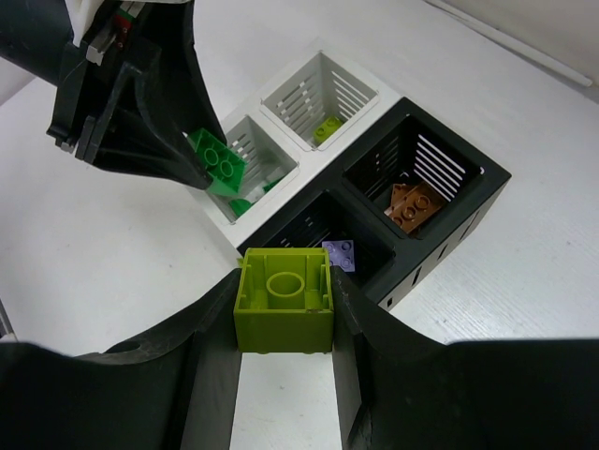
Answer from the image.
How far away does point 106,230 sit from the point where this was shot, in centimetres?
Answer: 49.0 cm
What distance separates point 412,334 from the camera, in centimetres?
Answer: 8.1 cm
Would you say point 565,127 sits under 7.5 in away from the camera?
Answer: no
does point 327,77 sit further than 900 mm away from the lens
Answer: no
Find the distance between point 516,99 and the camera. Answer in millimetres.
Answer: 421 mm
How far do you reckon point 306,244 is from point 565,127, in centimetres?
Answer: 31.3 cm
